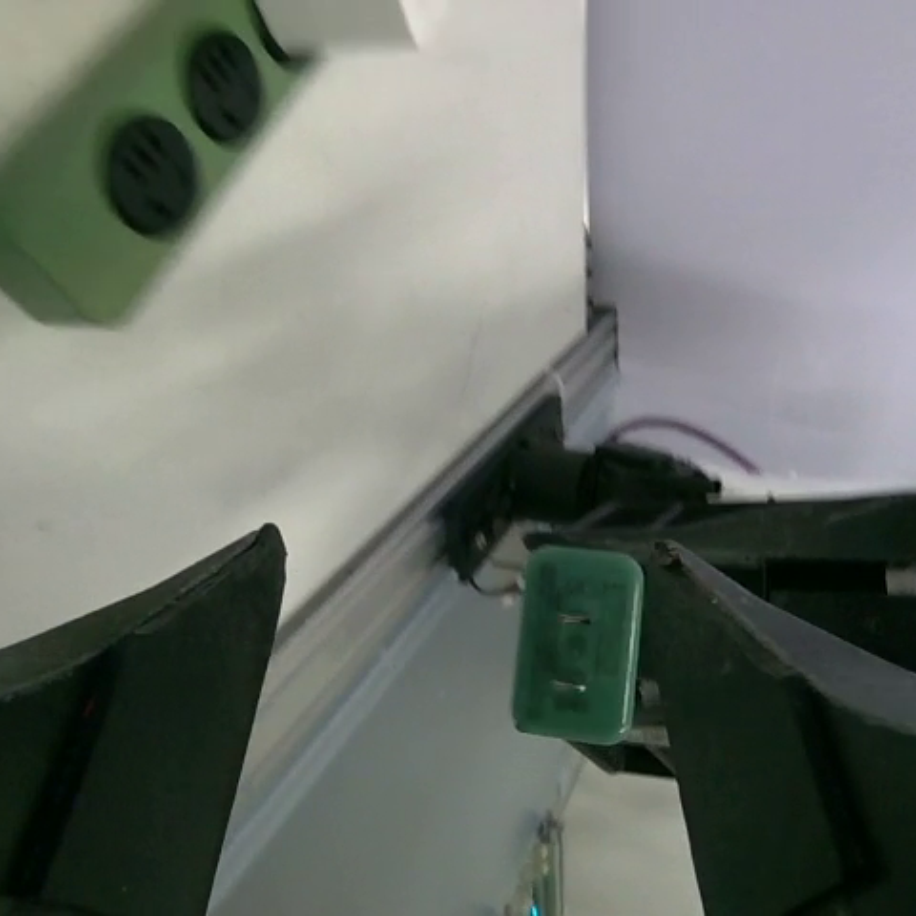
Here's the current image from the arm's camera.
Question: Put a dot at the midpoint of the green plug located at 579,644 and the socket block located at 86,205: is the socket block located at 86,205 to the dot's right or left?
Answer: left

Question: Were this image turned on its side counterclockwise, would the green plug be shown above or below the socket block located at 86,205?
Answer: above

